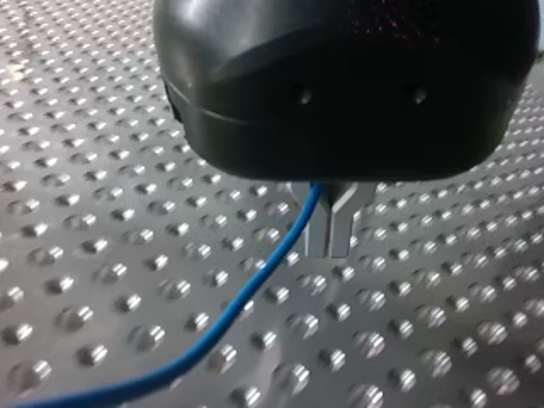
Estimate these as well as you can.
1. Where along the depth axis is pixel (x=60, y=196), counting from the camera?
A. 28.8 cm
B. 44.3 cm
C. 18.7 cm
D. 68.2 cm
C.
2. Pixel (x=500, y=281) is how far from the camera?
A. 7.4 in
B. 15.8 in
A.
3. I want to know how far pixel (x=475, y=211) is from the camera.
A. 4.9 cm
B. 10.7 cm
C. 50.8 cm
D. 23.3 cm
D.
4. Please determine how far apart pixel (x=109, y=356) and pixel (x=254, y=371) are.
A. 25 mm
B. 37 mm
B.
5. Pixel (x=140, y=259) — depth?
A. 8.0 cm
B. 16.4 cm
B.
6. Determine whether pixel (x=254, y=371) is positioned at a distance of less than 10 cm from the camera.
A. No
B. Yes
A.
